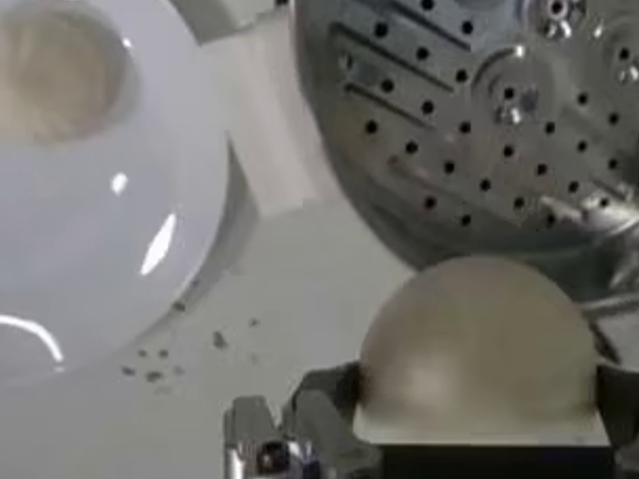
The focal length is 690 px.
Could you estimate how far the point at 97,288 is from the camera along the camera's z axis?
525mm

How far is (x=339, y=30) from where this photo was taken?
0.346m

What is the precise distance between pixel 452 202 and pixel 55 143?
26.9 centimetres

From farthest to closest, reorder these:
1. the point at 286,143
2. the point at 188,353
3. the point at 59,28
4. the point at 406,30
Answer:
the point at 188,353
the point at 59,28
the point at 406,30
the point at 286,143

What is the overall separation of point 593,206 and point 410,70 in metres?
0.141

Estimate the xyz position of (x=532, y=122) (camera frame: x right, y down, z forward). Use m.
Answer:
(0.121, -0.066, 0.374)

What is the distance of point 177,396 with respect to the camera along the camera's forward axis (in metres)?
0.573

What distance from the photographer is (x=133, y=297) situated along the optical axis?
52.9 centimetres

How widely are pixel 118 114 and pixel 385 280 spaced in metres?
0.231

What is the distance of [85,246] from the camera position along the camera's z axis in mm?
513

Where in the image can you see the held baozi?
(469, 343)

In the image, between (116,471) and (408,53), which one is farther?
(116,471)

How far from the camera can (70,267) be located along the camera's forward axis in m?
0.517

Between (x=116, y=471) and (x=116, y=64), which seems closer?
(x=116, y=64)

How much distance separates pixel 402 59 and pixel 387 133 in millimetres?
40

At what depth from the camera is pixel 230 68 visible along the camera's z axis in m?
0.301

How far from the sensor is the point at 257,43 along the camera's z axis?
0.295 m

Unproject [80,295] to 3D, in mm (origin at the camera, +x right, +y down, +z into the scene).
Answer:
(-164, 39, 526)
